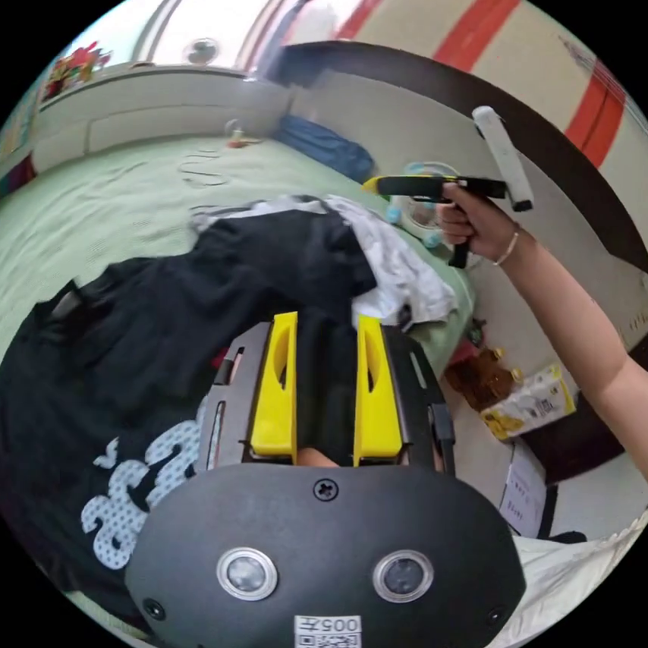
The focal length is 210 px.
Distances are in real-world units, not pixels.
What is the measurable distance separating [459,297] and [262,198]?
0.750 meters

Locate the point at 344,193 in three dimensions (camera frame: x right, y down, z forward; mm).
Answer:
(92, -604, 876)

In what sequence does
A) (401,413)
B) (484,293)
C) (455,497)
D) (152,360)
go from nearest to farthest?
(455,497) → (401,413) → (152,360) → (484,293)

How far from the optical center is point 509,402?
3.283ft

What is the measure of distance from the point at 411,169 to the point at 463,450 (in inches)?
59.66

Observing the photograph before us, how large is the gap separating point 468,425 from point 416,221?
127.6 cm

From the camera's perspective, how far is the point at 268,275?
30.0 cm

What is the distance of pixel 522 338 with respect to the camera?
95.4 cm

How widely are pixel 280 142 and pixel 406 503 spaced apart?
6.289 feet

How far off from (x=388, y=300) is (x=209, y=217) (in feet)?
1.213

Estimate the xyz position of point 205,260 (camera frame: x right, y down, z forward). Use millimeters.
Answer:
(-193, -103, 307)

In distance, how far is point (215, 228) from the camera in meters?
0.312

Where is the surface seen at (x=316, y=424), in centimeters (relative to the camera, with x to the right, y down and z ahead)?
(-1.0, 12.1, 24.1)

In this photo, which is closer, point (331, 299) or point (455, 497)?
point (455, 497)

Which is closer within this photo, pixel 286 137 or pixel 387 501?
pixel 387 501

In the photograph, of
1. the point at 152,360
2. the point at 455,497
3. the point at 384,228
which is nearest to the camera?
the point at 455,497

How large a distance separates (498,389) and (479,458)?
0.473 meters

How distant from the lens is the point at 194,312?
281mm

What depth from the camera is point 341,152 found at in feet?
3.592

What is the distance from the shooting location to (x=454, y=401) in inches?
46.64

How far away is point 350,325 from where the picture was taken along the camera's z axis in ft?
1.015

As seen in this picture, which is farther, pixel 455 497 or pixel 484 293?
pixel 484 293

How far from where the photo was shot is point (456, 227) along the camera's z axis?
0.239 metres
